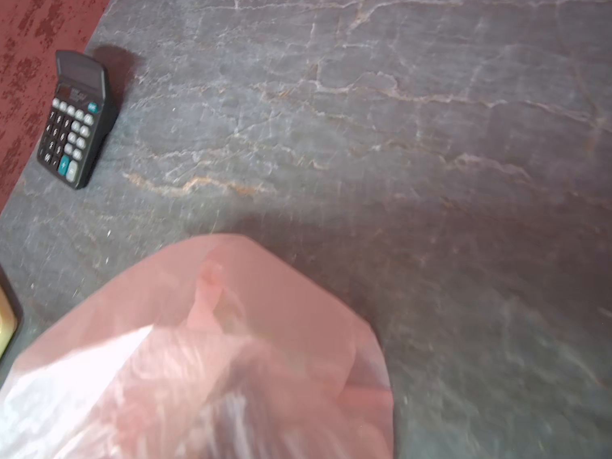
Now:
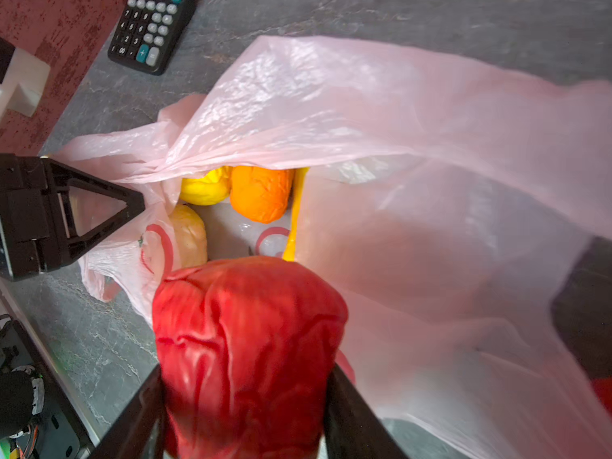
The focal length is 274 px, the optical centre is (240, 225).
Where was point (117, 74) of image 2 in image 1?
[47, 178]
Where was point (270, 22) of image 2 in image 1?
[186, 142]
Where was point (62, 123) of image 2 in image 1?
[0, 226]
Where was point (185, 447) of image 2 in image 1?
moved
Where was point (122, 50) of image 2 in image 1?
[47, 157]
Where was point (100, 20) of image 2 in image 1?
[40, 107]
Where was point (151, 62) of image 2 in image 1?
[70, 178]
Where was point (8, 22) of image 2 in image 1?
out of view
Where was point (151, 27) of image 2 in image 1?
[71, 137]
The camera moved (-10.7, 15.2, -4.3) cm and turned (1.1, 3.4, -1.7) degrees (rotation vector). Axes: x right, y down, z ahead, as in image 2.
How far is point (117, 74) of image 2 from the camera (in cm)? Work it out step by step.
Match in image 1: (47, 178)
Lens distortion: small, but non-square pixels can throw off triangulation
Estimated depth: about 41.6 cm
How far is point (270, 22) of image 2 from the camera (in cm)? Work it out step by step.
Match in image 1: (186, 142)
Lens distortion: small, but non-square pixels can throw off triangulation
Estimated depth: about 32.9 cm
